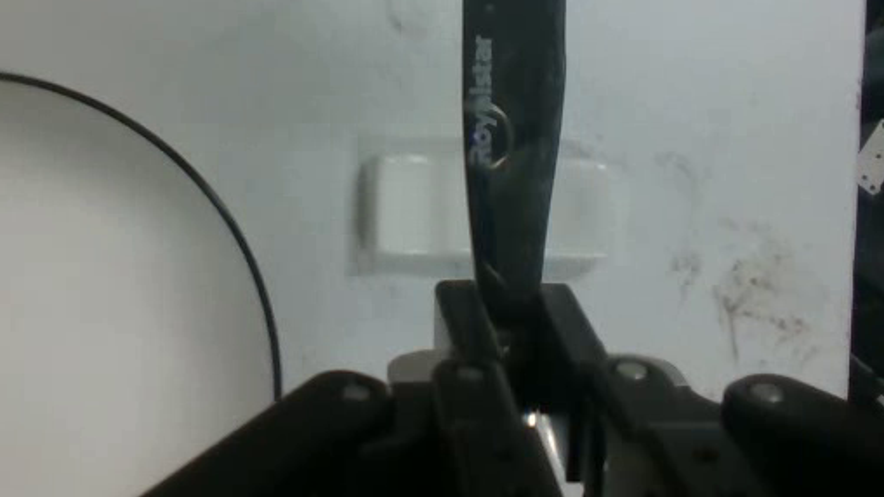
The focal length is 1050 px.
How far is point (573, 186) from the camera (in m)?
0.309
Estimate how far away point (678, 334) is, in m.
0.320
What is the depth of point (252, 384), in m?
0.308
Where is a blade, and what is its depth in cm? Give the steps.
Location: (513, 37)
Edges: (464, 24), (563, 24)
Size in the image = 563 − 464 = 99 px
Real size ≈ 1.6 cm
Distance = focal length × real size ÷ size in the image = 1050 × 1.6 ÷ 99 = 17.0 cm
